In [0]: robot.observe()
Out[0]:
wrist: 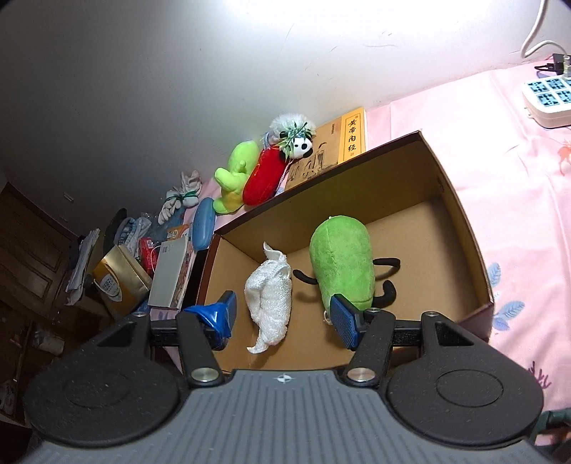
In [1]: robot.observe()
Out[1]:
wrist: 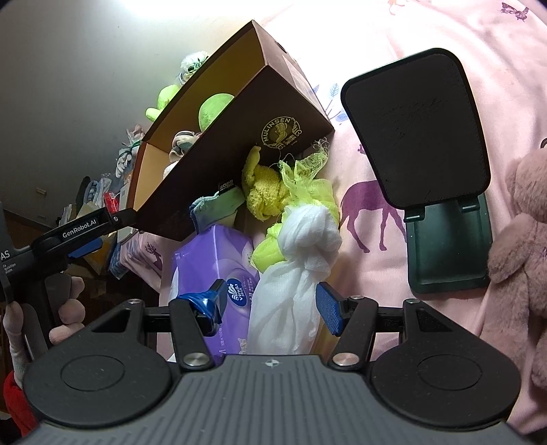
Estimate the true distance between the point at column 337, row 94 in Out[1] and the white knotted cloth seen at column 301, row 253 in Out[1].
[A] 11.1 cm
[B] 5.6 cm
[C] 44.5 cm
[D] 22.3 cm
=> D
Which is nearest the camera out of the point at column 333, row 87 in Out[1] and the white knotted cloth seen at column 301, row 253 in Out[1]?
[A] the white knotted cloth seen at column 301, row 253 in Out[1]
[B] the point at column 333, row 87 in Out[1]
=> A
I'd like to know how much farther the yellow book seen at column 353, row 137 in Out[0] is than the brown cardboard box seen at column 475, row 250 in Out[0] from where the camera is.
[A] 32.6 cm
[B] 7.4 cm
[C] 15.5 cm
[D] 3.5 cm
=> A
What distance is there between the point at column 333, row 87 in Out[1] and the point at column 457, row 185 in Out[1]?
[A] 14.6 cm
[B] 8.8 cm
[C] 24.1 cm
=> C
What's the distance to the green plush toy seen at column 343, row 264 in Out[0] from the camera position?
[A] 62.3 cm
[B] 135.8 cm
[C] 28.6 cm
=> C
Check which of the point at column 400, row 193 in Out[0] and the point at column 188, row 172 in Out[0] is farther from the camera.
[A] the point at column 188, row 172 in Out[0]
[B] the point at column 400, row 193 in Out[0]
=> A
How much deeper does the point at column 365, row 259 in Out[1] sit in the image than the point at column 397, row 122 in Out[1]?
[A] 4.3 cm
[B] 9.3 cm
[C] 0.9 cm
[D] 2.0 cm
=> B
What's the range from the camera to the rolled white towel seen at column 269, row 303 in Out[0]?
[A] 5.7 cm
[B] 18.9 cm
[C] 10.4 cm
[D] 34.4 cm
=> D
